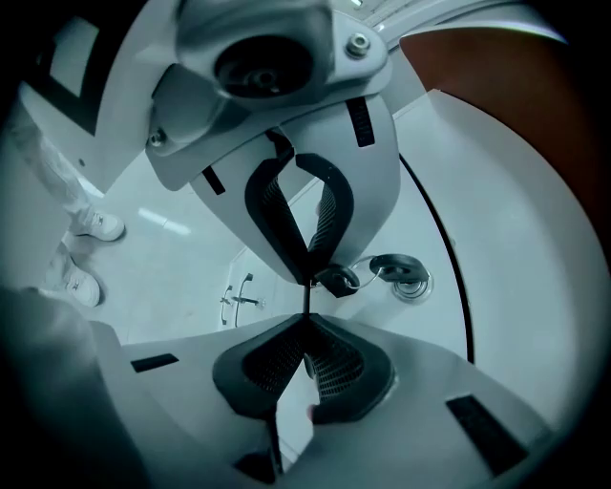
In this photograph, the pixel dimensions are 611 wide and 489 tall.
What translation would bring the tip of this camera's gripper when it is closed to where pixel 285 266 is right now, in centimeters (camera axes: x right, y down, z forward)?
(-1.0, -3.5, 1.0)

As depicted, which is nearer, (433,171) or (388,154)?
(388,154)

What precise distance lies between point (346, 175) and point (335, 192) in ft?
0.04

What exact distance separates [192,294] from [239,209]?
1.907 feet

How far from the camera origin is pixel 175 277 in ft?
1.43

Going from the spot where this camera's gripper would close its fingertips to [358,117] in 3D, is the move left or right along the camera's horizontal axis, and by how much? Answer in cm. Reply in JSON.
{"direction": "right", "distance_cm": 3.2}

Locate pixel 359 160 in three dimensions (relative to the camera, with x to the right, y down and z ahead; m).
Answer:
(0.028, -0.044, 0.067)

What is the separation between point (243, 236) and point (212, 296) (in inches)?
21.82

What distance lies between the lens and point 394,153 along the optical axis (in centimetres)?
6.3

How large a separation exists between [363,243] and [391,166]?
55 millimetres

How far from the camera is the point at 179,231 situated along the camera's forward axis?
1.569 feet

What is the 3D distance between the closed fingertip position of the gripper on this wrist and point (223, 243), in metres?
0.55

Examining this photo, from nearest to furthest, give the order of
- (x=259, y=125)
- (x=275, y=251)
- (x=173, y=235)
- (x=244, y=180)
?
1. (x=259, y=125)
2. (x=244, y=180)
3. (x=275, y=251)
4. (x=173, y=235)

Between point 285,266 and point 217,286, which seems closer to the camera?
point 285,266

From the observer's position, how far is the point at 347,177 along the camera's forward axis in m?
0.07

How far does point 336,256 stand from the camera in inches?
4.27

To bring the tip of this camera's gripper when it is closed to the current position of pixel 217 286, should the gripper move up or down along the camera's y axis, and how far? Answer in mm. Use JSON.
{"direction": "down", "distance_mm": 113}

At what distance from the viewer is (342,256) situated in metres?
0.11

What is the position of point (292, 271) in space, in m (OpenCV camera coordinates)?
(-0.011, 0.022, 0.118)

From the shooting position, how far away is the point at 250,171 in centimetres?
7.4

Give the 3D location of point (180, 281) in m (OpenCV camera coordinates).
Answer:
(-0.482, 0.141, 0.446)

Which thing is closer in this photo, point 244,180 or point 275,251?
point 244,180

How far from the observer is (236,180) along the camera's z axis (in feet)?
0.25

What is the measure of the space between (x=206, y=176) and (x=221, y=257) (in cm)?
56.1

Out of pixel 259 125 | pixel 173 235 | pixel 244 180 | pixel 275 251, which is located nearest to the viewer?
pixel 259 125

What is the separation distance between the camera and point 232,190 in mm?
81
